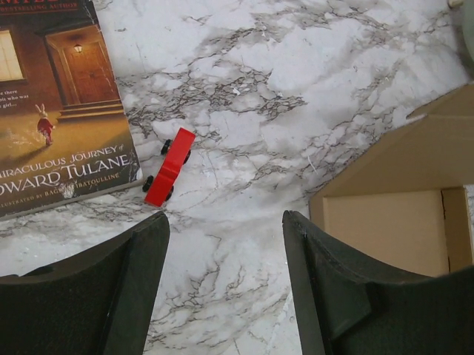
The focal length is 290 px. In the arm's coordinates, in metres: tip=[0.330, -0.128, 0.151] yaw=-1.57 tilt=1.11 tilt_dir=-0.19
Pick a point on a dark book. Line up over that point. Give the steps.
Dark book: pixel (68, 151)
Where the gripper would land: (178, 228)
Offset right in the picture ≈ -0.095 m
Offset up in the picture ≈ 0.059 m
Picture right, in the arm's axes = (cos(yaw), sin(yaw)) = (cos(-1.57), sin(-1.57)) = (0.001, -1.000)
Picture up, in the arm's axes = (-sin(yaw), cos(yaw)) = (1.000, 0.001)
Move = offset right · picture right + offset up · picture up = -0.095 · (0.001, -1.000) + 0.059 · (1.000, 0.001) = (0.059, 0.095) m
Target = tip + move = (0.330, -0.128) + (0.059, 0.095) = (0.389, -0.033) m
Length of the move = √(0.059² + 0.095²) = 0.112 m
Already lined up (within 0.02 m)? 0.112 ≥ 0.02, so no
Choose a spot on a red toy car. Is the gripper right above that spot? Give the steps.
Red toy car: pixel (160, 188)
Where the gripper would land: (178, 228)
Offset right in the picture ≈ -0.023 m
Offset up in the picture ≈ 0.031 m
Picture right, in the arm's axes = (cos(yaw), sin(yaw)) = (cos(-1.57), sin(-1.57)) = (0.001, -1.000)
Picture up, in the arm's axes = (-sin(yaw), cos(yaw)) = (1.000, 0.001)
Move = offset right · picture right + offset up · picture up = -0.023 · (0.001, -1.000) + 0.031 · (1.000, 0.001) = (0.031, 0.023) m
Target = tip + move = (0.330, -0.128) + (0.031, 0.023) = (0.361, -0.105) m
Length of the move = √(0.031² + 0.023²) = 0.039 m
Lined up (within 0.02 m)? 0.039 ≥ 0.02, so no
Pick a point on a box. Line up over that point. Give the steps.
Box: pixel (395, 205)
Where the gripper would land: (178, 228)
Offset right in the picture ≈ 0.266 m
Offset up in the picture ≈ 0.029 m
Picture right, in the arm's axes = (cos(yaw), sin(yaw)) = (cos(-1.57), sin(-1.57)) = (0.001, -1.000)
Picture up, in the arm's axes = (-sin(yaw), cos(yaw)) = (1.000, 0.001)
Move = offset right · picture right + offset up · picture up = 0.266 · (0.001, -1.000) + 0.029 · (1.000, 0.001) = (0.029, -0.266) m
Target = tip + move = (0.330, -0.128) + (0.029, -0.266) = (0.359, -0.394) m
Length of the move = √(0.029² + (-0.266)²) = 0.268 m
Already lined up (within 0.02 m)? 0.268 ≥ 0.02, so no
